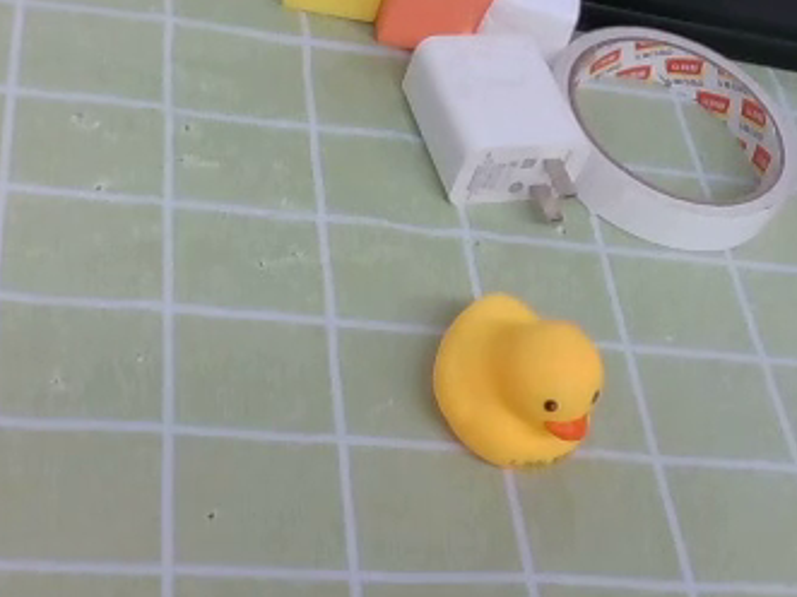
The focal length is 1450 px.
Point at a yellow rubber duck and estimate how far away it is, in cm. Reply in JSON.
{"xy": [514, 376], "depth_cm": 39.5}
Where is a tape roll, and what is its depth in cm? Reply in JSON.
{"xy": [622, 51], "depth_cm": 53.7}
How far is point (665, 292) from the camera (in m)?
0.476
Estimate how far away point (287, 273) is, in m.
0.434
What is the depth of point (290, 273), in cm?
43.4
